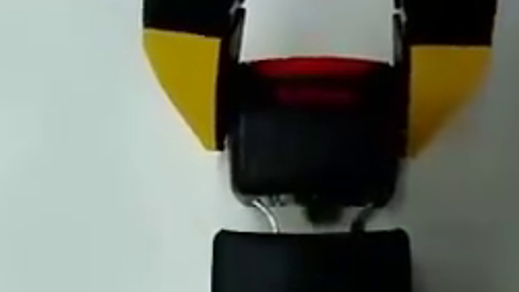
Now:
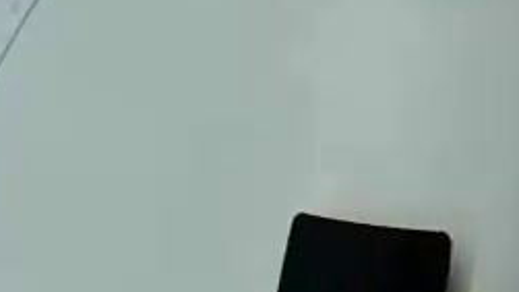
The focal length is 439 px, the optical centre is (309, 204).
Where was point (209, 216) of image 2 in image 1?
[107, 240]
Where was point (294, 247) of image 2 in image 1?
[221, 267]
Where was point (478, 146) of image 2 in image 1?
hidden
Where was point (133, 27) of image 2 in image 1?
out of view
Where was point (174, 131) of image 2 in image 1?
[51, 143]
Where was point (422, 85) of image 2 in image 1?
hidden
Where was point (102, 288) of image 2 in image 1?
out of view
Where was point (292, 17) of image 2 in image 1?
out of view
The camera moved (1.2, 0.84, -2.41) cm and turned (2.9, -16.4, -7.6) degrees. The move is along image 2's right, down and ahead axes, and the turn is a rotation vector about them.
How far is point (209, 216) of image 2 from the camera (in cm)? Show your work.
Match in image 1: (107, 240)
Lens distortion: too large to triangulate
Depth ~ 17.9 cm
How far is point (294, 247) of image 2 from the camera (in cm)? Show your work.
Match in image 1: (221, 267)
Lens distortion: small
Corrected for the turn = (221, 267) rotated by (-2.9, 16.4, 7.6) degrees = (338, 285)
Disparity in x = 338 - 294 = 44 px
Pixels from centre = 338 - 309 = 29 px
Depth = (focal length * move right - pixels from centre * move ahead) / disparity = (439 * 1.2 - 29 * (-2.41)) / 44 = (526.8 - (-69.89)) / 44 = 596.69 / 44 = 13.6 cm
